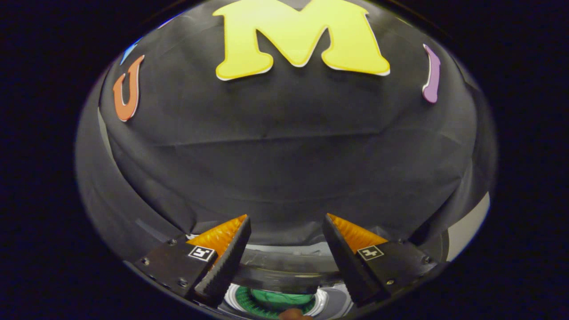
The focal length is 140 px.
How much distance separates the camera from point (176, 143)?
0.346 meters

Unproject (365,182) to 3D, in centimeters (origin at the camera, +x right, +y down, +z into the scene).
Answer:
(24.8, 7.9, 41.0)

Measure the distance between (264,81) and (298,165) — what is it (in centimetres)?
25.3

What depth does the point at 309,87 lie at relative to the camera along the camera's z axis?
25.5 centimetres

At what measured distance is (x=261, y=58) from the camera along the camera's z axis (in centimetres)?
20.5

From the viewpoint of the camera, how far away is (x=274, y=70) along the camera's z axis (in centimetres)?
22.9

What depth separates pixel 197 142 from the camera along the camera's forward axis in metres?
0.342

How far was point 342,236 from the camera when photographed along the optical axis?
9.8cm

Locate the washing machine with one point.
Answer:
[329,300]

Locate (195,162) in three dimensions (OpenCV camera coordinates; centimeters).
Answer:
(-29.6, 0.2, 38.8)

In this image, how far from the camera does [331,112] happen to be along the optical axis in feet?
0.946

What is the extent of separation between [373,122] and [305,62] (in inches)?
8.94

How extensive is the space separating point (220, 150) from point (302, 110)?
247 mm

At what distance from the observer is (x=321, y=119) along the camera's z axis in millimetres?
301

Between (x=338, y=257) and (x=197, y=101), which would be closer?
(x=338, y=257)

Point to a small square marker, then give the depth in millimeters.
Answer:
(201, 253), 62 millimeters

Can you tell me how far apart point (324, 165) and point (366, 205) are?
26.6 centimetres

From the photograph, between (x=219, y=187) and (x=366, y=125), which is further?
(x=219, y=187)

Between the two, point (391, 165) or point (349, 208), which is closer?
point (391, 165)
